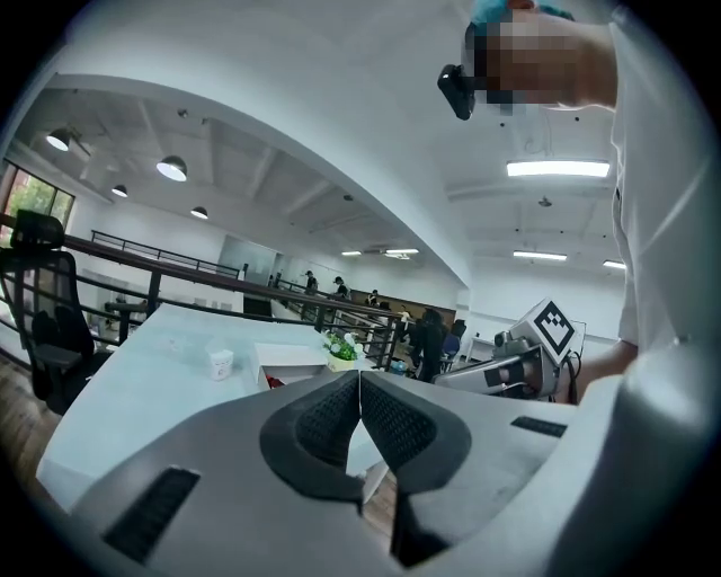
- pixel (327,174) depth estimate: 4.8 ft
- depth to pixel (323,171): 4.8 ft
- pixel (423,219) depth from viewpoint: 8.0 ft
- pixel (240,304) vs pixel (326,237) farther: pixel (326,237)
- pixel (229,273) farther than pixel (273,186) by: 3.3 ft
